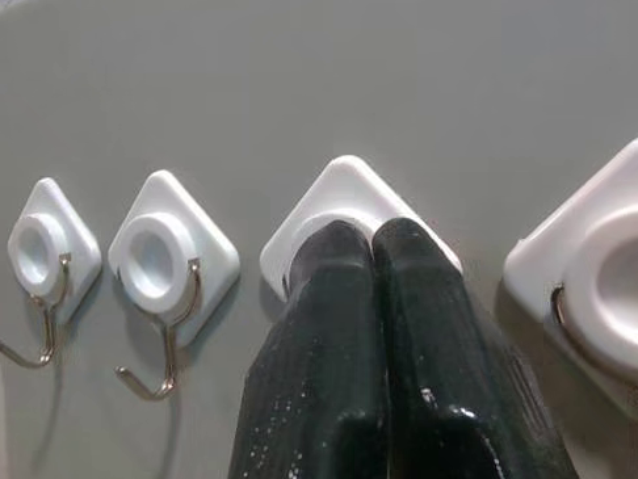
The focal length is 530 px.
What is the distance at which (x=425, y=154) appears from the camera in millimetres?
119

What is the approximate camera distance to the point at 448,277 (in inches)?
3.18

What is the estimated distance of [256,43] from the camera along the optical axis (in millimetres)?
141

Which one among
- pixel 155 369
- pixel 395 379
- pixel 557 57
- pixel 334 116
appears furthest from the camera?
pixel 155 369

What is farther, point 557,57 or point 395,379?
point 557,57

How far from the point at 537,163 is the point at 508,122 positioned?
1.0 cm

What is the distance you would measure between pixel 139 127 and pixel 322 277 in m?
0.12

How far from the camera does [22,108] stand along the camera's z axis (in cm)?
20.5

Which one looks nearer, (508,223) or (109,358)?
(508,223)

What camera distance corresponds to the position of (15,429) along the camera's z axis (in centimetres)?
23.6

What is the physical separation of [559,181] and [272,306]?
0.08 m

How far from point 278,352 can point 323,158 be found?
7.5cm

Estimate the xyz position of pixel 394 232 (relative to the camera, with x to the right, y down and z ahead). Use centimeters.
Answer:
(1.4, -0.1, 10.3)

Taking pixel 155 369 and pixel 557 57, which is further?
pixel 155 369

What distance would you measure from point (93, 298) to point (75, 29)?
0.09 meters

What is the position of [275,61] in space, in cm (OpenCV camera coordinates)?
(-1.2, -4.7, 13.9)

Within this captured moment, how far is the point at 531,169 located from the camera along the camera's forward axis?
4.25 inches

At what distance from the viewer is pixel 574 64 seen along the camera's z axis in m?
0.10

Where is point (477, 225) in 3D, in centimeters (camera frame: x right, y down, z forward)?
(3.4, -0.3, 11.4)

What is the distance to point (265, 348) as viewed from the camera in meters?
0.07

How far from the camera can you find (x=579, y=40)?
10.0 cm

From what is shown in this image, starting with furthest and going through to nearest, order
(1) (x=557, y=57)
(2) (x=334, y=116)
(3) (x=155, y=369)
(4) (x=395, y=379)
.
(3) (x=155, y=369) → (2) (x=334, y=116) → (1) (x=557, y=57) → (4) (x=395, y=379)
